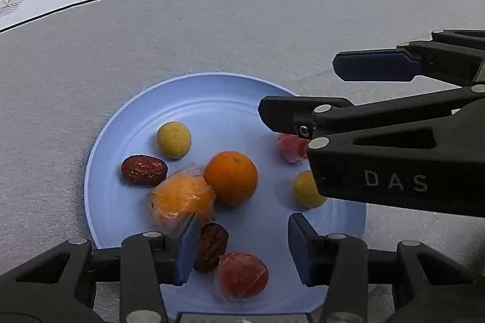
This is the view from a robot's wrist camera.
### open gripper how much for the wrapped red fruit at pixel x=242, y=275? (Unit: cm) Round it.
3 cm

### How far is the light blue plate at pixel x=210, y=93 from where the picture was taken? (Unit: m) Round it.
0.28 m

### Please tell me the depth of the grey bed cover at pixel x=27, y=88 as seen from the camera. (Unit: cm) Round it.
26 cm

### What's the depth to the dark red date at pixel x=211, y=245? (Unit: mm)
207 mm

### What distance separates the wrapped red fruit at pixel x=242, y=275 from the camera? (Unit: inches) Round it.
8 in

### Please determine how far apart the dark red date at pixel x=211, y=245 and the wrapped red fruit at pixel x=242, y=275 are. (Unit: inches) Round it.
1 in

